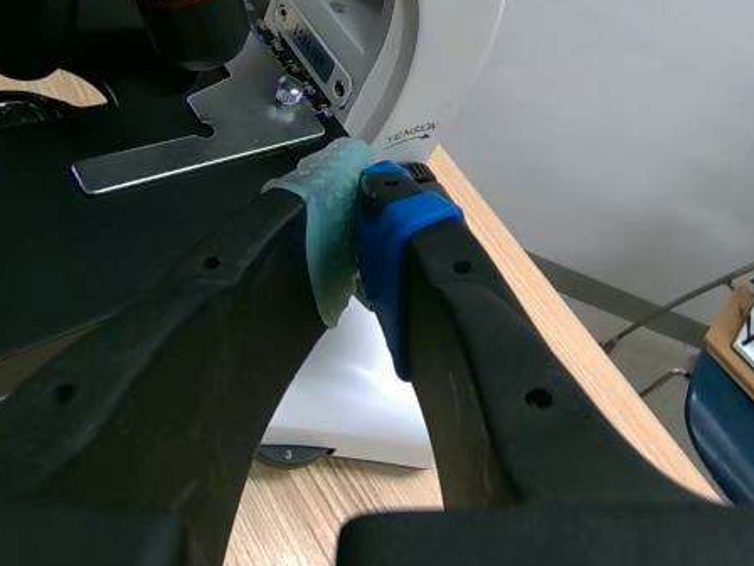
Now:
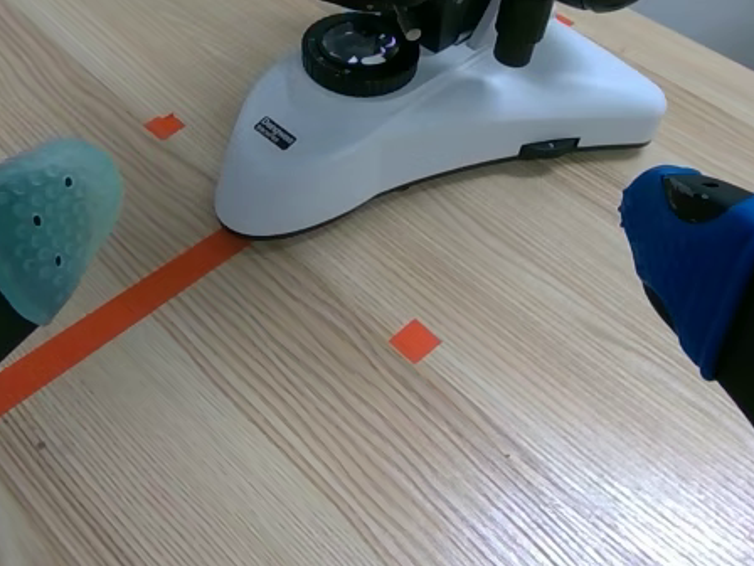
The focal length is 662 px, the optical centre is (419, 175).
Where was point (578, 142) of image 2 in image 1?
[332, 452]
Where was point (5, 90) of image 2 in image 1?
out of view
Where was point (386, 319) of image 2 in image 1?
out of view
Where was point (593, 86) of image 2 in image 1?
[374, 389]
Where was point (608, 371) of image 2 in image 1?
out of view
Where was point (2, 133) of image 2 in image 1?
out of view
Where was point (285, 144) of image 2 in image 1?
out of view
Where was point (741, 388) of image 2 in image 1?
on the gripper
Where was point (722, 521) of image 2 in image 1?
out of view
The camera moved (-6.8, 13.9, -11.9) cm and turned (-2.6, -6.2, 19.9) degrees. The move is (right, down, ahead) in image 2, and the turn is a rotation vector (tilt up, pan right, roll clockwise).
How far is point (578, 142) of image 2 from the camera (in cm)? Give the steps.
Match in image 1: (332, 452)
Lens distortion: small
With the camera's turn undone = (332, 452) rotated by (2.6, 6.2, -19.9) degrees = (496, 418)
Disparity in y = 418 - 142 = 276 px
Pixels from centre = 418 - 175 = 243 px
Depth = (focal length · move down - pixels from centre · move ahead) / disparity = (662 · 13.9 - 243 · (-11.9)) / 276 = (9201.8 - (-2891.7)) / 276 = 12093.5 / 276 = 43.8 cm
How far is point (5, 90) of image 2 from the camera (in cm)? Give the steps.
Match in image 1: out of view, so can't triangulate
Estimated depth ≈ 42.7 cm
